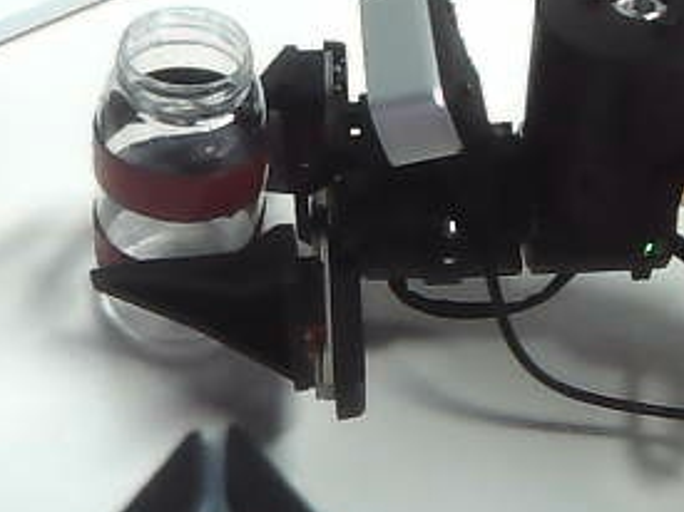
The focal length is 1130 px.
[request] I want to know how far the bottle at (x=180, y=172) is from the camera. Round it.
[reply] Maybe 14 in.
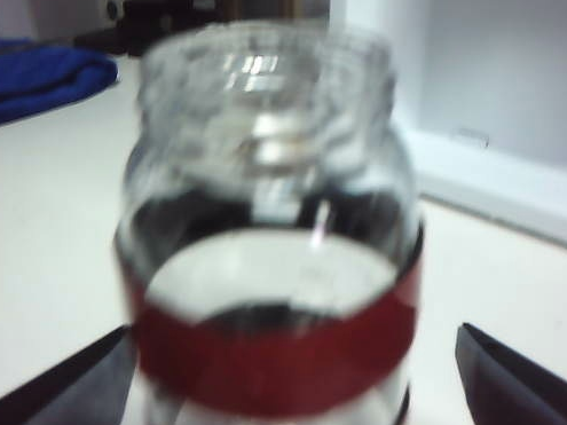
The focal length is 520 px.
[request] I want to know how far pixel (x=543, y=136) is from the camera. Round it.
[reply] Maybe 11 in.
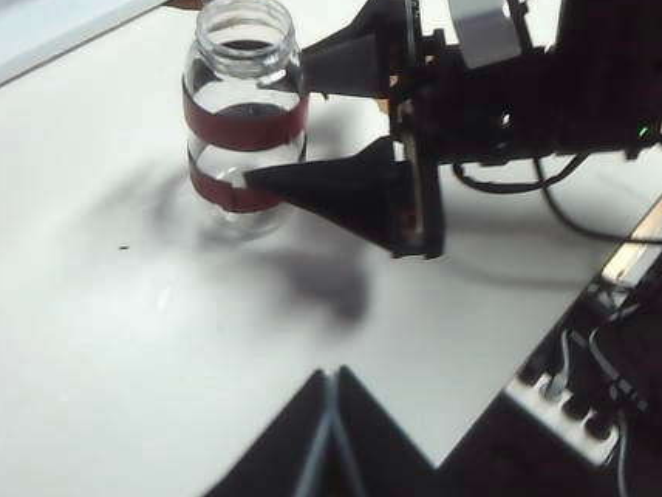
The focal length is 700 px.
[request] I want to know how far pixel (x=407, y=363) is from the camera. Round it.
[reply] Maybe 15 in.
